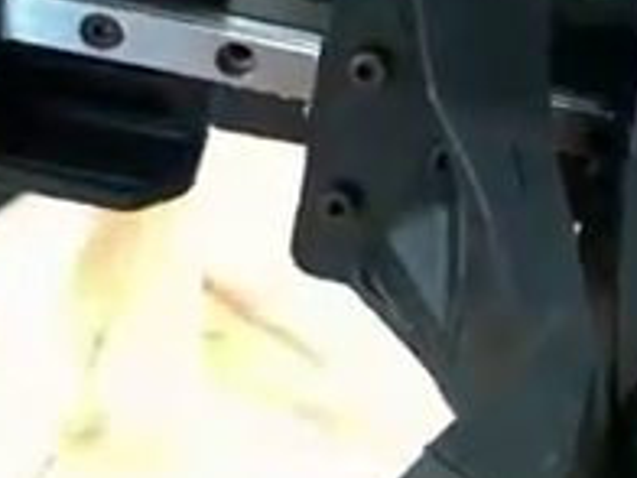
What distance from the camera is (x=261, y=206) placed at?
43.9cm

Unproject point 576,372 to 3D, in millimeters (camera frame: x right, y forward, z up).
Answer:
(22, 89, -12)

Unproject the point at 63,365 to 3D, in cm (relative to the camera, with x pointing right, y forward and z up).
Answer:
(-8.0, 37.0, -4.1)

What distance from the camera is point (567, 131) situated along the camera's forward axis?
0.17 meters

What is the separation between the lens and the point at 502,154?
0.14 meters

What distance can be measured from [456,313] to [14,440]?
22.7cm

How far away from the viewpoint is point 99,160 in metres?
0.19

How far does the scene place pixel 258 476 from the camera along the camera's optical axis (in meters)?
0.30

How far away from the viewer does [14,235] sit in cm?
46.6

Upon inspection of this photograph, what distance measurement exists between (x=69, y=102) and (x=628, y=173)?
94mm

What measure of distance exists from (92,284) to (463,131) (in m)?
0.29

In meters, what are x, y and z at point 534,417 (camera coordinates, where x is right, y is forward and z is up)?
(0.017, 0.080, -0.014)

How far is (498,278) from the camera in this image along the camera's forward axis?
0.14 m

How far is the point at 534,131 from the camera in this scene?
0.473 feet

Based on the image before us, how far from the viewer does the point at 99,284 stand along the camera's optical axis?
412 mm
